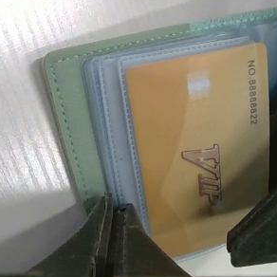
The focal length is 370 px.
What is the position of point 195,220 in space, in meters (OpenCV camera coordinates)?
(0.024, 0.035, 0.154)

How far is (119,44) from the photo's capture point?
139 mm

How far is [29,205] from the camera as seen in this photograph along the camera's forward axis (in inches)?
5.22

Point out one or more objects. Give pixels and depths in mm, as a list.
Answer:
- golden-tan credit card (195,152): 145 mm

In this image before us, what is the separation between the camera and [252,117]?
146 mm

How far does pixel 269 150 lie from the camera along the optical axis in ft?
0.499

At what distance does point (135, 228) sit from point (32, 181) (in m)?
0.046

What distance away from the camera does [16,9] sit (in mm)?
129

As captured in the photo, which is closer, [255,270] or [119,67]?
[119,67]

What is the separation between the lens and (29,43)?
13.2 cm

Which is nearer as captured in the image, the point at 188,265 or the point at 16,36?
the point at 16,36

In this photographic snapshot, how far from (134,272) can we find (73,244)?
0.085ft

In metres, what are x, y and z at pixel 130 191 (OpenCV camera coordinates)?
(-0.003, 0.021, 0.146)

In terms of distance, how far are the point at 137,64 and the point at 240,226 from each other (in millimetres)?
67

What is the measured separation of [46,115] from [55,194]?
0.030m

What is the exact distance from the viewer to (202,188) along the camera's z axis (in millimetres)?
150

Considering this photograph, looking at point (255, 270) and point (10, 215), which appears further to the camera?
point (255, 270)

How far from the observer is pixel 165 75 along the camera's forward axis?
133 millimetres
